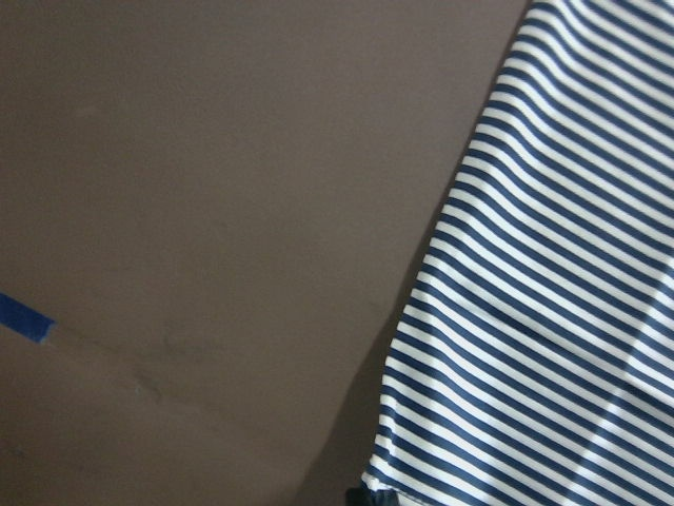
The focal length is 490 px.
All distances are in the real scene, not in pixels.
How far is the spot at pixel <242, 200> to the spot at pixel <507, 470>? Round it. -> about 13 centimeters
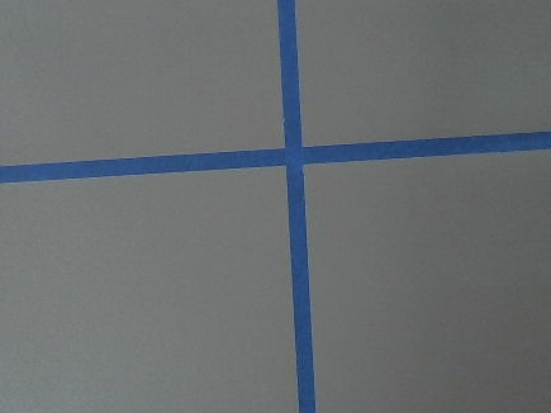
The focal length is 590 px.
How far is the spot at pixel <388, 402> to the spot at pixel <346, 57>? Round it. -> about 20 centimeters
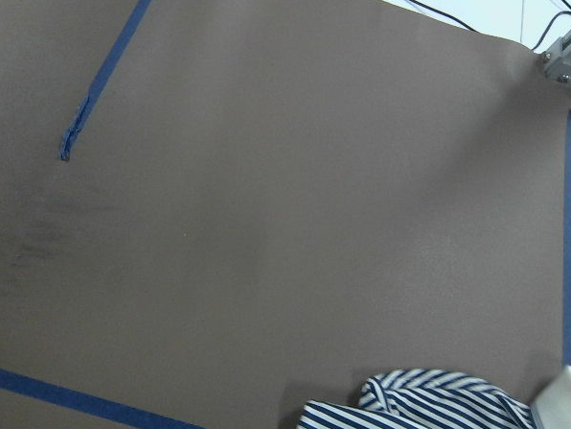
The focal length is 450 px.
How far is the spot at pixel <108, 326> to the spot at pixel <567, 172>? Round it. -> about 39 centimeters
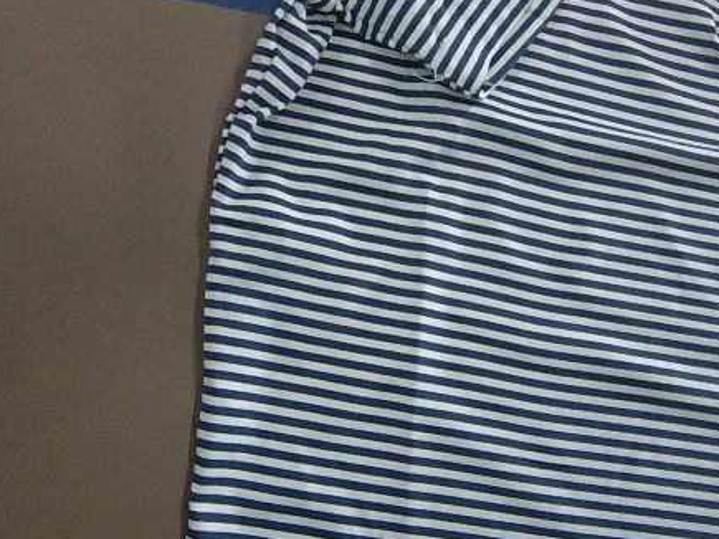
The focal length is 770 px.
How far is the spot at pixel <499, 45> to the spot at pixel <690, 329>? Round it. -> about 14 centimeters
